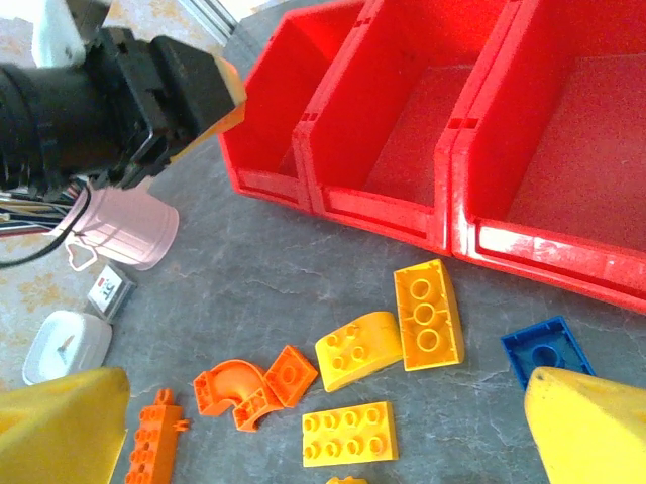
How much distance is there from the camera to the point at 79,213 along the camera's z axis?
1.316 feet

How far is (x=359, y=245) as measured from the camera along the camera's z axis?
316 millimetres

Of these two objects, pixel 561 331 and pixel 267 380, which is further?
pixel 267 380

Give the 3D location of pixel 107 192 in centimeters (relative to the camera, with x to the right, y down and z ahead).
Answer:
(-23.8, -5.0, 42.4)

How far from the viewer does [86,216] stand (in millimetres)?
408

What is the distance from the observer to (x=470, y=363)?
9.10 inches

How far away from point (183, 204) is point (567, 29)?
436 millimetres

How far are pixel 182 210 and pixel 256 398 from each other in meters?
0.295

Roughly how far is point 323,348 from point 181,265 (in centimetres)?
24.6

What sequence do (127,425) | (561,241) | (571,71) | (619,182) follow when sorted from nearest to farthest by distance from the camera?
(561,241) → (619,182) → (571,71) → (127,425)

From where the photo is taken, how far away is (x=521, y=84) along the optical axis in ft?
0.725

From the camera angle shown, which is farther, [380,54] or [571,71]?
[380,54]

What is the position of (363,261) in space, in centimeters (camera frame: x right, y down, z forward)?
(2.8, 1.8, 30.6)

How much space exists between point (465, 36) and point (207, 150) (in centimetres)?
35.6

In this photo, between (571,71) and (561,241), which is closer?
(561,241)

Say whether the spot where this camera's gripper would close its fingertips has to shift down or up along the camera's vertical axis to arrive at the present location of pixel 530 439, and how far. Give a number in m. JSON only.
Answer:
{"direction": "down", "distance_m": 0.067}

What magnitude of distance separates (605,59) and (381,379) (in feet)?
0.847

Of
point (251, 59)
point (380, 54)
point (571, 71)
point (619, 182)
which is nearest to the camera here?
point (619, 182)

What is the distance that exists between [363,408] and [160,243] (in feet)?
1.094

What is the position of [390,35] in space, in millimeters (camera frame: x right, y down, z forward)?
(50, -162, 312)

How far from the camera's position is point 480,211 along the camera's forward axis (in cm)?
22.3

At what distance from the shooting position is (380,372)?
260mm

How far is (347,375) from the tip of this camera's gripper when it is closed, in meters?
0.169

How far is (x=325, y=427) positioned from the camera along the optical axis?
251mm

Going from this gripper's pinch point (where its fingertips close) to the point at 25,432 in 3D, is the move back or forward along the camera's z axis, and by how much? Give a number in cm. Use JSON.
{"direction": "back", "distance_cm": 3.0}

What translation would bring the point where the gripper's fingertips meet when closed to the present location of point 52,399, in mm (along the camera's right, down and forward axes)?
(-52, -5, -20)

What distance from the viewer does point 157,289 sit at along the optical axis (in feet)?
1.502
